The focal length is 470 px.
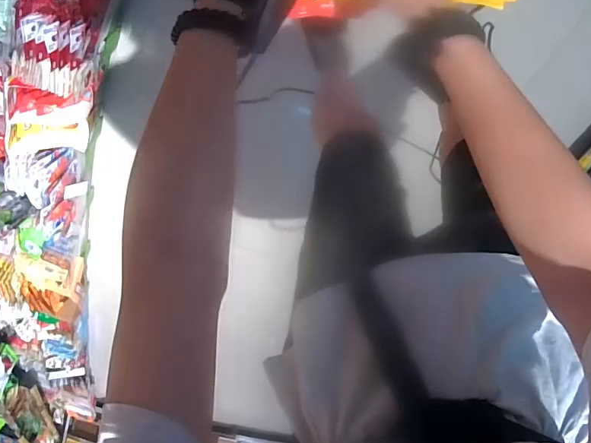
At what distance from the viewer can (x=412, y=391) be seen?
0.385 meters

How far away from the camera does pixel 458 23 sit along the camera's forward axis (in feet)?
0.981

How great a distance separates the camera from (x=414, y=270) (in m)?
0.483

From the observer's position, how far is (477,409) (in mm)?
361

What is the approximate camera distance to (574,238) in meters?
0.242

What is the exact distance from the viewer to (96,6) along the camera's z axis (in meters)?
0.814
